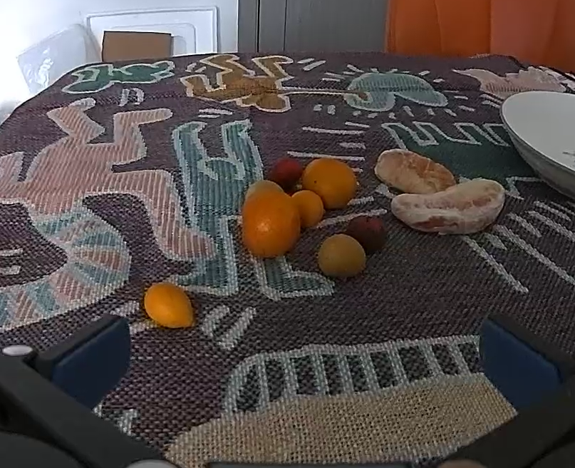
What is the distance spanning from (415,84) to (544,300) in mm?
336

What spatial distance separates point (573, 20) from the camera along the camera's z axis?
0.867 m

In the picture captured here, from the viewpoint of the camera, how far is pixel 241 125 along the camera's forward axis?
460 mm

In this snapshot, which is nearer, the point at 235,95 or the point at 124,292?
the point at 124,292

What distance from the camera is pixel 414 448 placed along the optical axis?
0.716 ft

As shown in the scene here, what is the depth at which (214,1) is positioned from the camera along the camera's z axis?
1670mm

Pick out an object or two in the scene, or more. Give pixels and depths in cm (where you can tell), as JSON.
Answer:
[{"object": "patterned tablecloth", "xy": [143, 181], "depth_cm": 37.7}, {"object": "white bowl", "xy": [549, 138]}, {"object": "yellowish plum", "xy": [340, 256], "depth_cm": 30.3}, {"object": "small kumquat", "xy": [168, 304], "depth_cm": 26.6}, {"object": "orange chair", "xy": [492, 6], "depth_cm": 90.0}]

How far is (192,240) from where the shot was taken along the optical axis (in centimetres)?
33.6

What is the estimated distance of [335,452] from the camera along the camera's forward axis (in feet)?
0.711

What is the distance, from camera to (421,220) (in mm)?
346

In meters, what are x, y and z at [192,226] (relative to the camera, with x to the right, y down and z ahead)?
(-0.063, -0.005, 0.349)

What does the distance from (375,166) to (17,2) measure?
5.537 feet

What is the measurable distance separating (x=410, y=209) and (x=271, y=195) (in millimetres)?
100

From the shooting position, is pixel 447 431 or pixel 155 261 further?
pixel 155 261

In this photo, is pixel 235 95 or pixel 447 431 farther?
pixel 235 95

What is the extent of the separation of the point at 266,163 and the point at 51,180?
0.554 ft

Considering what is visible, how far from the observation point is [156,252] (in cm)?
32.5

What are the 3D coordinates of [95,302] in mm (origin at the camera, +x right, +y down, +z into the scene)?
(-106, 39, 279)
